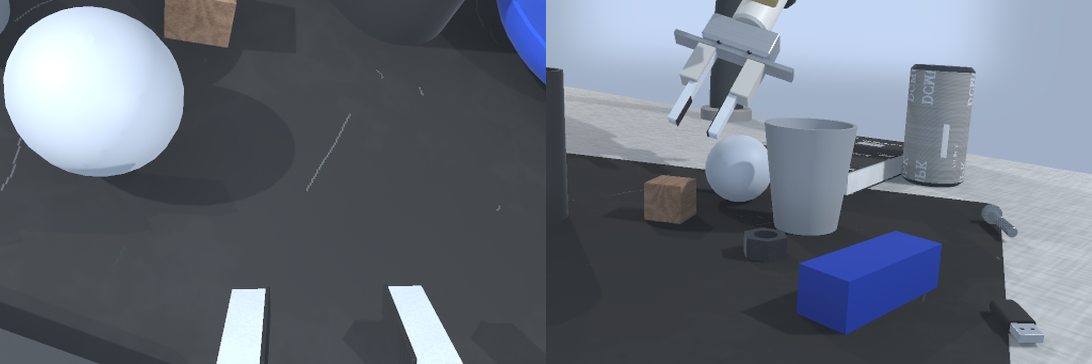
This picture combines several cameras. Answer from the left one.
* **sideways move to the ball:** 7cm to the left.
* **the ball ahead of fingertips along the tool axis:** 2cm.
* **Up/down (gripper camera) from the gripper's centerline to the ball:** Up.
